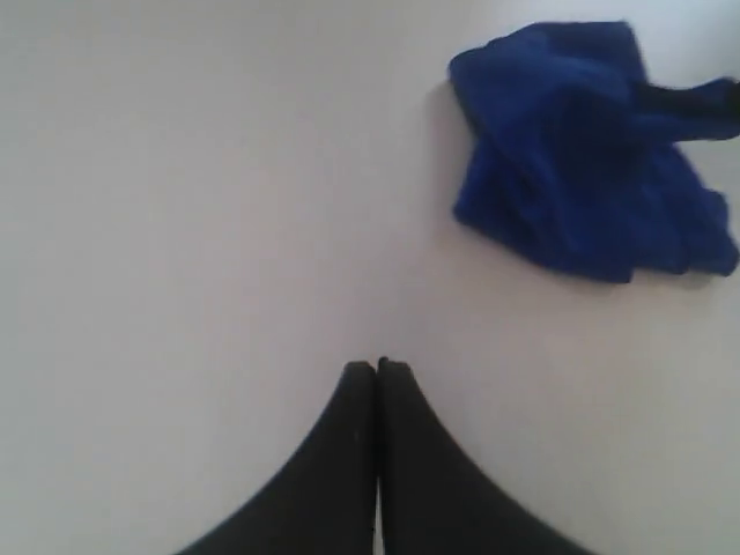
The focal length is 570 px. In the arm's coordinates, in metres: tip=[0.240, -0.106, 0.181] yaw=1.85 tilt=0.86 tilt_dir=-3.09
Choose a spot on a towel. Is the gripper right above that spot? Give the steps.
Towel: at (590, 152)
Spot straight below the gripper: (272, 484)
Error right in the image ≈ 0.206 m
Error up in the image ≈ 0.225 m
Image right, in the arm's axes = (cos(yaw), sin(yaw)) = (cos(1.85), sin(1.85)) = (-0.276, 0.961)
Image up, in the arm's axes = (-sin(yaw), cos(yaw)) = (-0.961, -0.276)
Move = error right · image right + error up · image up = 0.206 · (-0.276, 0.961) + 0.225 · (-0.961, -0.276) = (-0.273, 0.136) m
New position = tip + move = (0.240, -0.106) + (-0.273, 0.136) = (-0.033, 0.030) m
Length of the move = √((-0.273)² + 0.136²) = 0.305 m
Lined up (within 0.02 m)? 0.305 ≥ 0.02, so no
